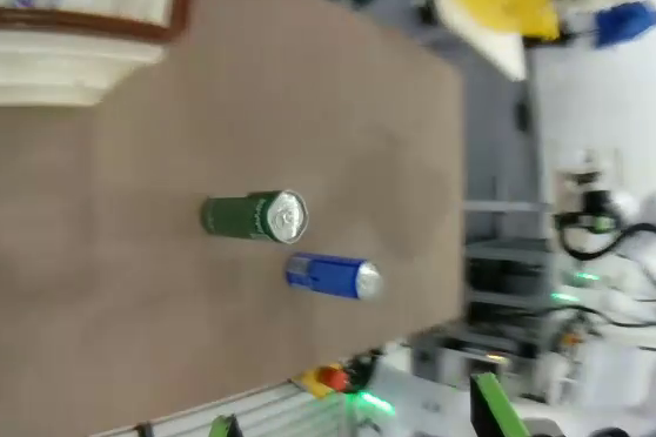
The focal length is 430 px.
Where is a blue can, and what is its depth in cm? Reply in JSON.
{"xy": [333, 275], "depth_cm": 55.5}
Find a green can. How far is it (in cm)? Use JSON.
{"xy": [250, 216], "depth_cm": 42.9}
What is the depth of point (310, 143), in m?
0.643
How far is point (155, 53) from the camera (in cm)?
23.7
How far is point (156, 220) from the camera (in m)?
0.456
